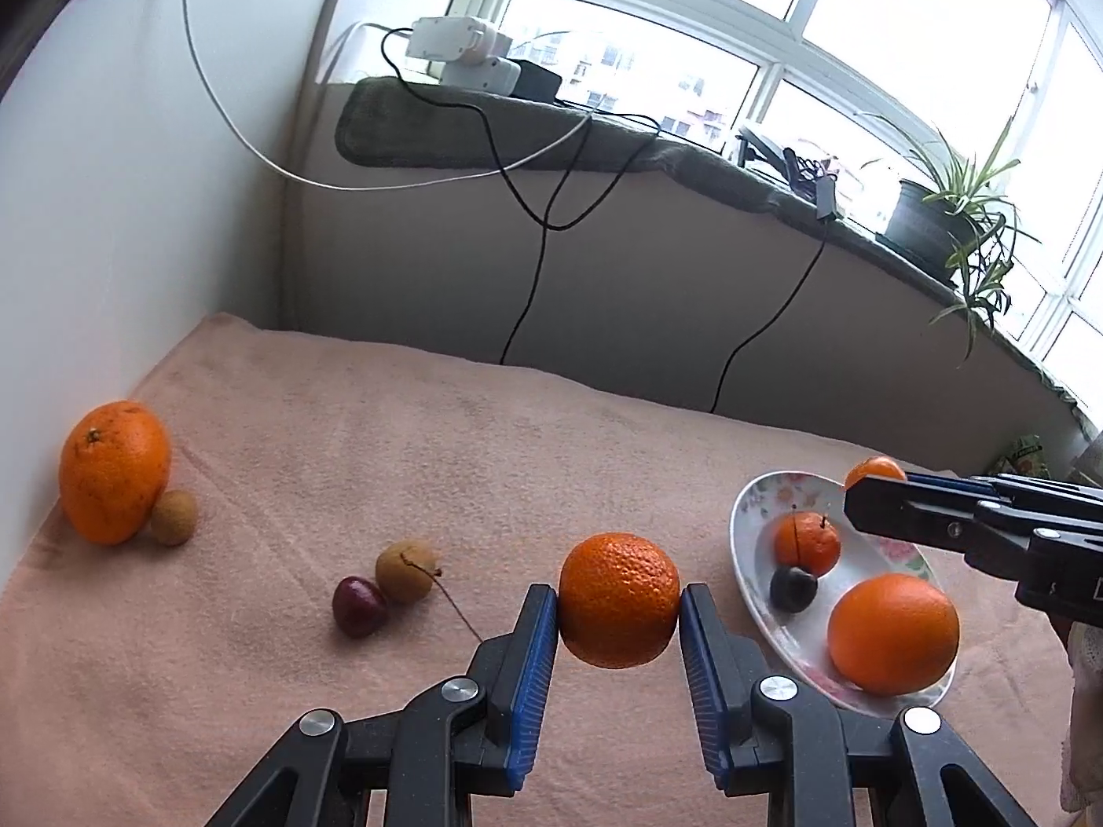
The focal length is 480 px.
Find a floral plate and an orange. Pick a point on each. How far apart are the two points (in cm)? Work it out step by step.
Floral plate: at (766, 499), depth ~ 29.2 cm
Orange: at (617, 584), depth ~ 11.4 cm
Offset across the image ~ 9.3 cm
Depth offset = 29.2 - 11.4 = 17.8 cm
Distance = sqrt(offset across the image**2 + depth offset**2) = sqrt(9.3**2 + 17.8**2) = 20.1 cm
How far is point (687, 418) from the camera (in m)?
0.381
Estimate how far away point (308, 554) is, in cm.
18.7
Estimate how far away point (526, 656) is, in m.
0.090
